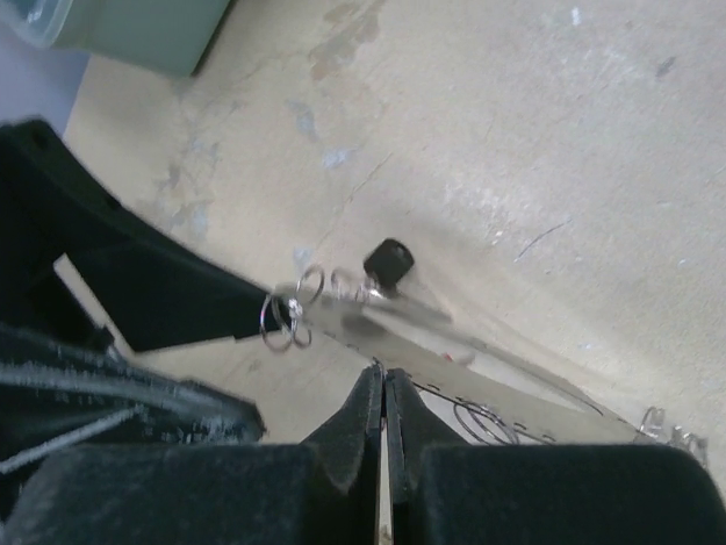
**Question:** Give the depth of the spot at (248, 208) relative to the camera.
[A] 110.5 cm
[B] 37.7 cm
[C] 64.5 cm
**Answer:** [B]

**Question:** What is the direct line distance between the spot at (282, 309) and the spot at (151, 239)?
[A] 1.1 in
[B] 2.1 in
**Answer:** [B]

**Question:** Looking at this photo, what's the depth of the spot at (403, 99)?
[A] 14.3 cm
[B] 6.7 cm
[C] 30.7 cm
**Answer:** [C]

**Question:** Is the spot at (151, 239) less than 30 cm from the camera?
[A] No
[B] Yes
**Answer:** [B]

